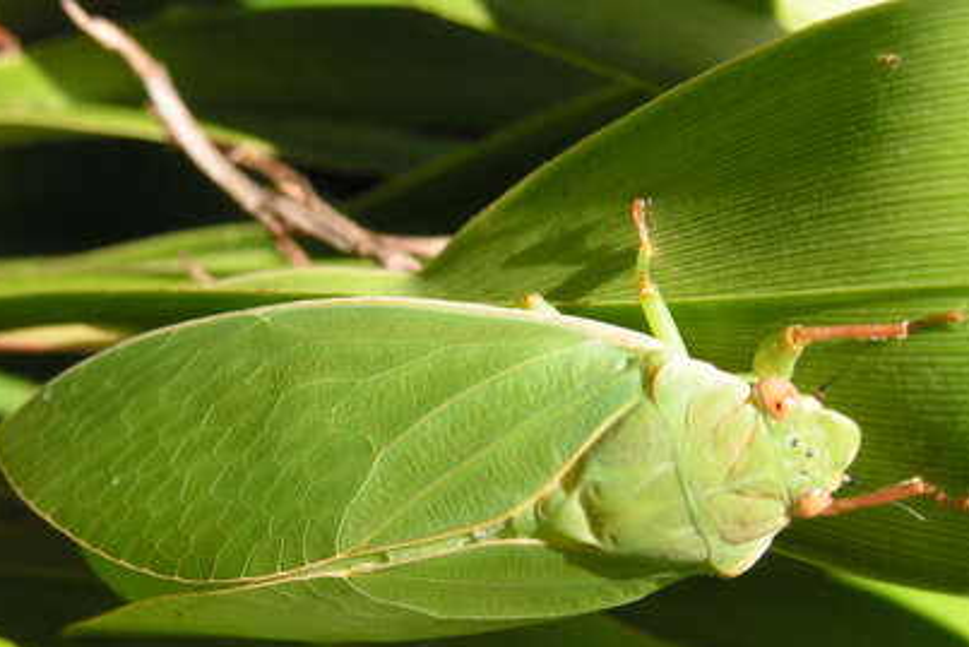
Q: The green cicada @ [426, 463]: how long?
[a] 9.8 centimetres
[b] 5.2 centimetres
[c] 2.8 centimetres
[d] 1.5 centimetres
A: b
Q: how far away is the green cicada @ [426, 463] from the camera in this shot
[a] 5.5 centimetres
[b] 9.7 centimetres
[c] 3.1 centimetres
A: b
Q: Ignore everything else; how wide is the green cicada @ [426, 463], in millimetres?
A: 18 millimetres
